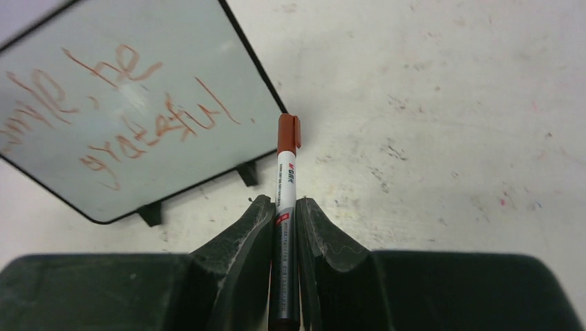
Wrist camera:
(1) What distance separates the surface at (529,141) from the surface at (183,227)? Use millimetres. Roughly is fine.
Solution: 381 mm
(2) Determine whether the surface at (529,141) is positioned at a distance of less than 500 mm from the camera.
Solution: yes
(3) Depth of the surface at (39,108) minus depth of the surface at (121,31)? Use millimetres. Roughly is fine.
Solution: 38 mm
